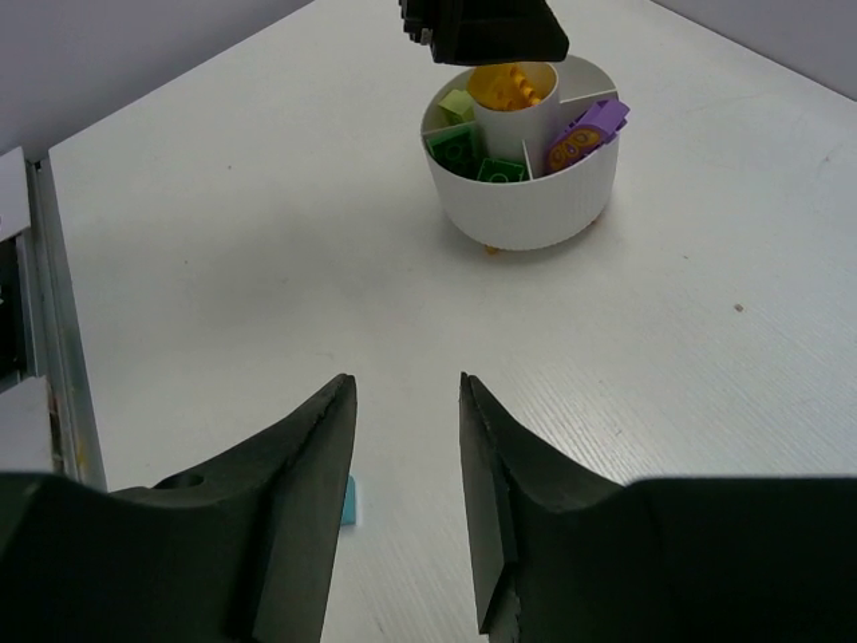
If the gripper moves 40 centimeters straight forward, do its fingertips overshoot the position level with the white bowl at (537,213)?
Yes
Would reaching the purple lego at (596,127) require the gripper fingertips to move farther than 50 centimeters in a straight line?
No
To open up space between the gripper and the white bowl at (537,213), which way should the gripper move sideways?
Left
